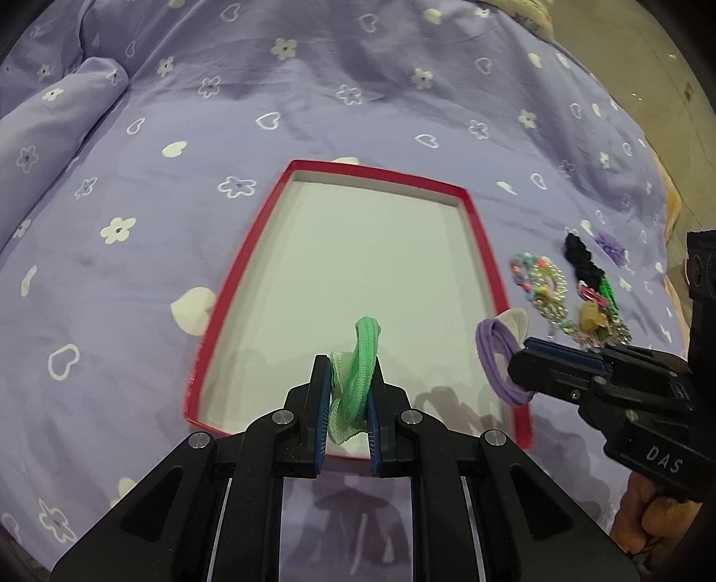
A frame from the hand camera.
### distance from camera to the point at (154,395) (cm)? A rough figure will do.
I'd say 14 cm.

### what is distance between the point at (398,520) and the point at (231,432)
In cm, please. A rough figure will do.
Estimated: 12 cm.

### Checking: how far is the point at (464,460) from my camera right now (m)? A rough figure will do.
Maybe 0.06 m.

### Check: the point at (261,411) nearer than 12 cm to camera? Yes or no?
no

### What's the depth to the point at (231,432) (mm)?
About 147 mm.

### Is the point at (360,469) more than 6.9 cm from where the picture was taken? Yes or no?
yes

